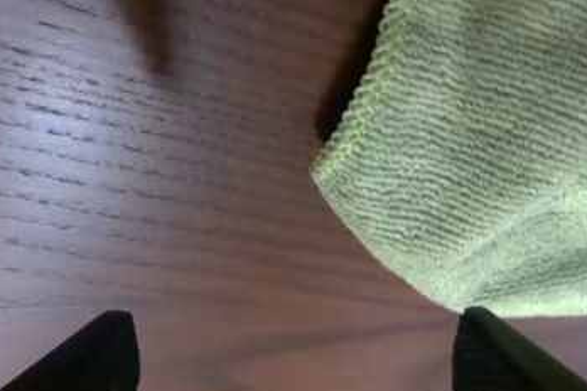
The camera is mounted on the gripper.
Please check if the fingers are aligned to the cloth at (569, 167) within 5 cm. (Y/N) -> N
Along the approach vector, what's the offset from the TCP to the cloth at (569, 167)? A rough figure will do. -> 2 in
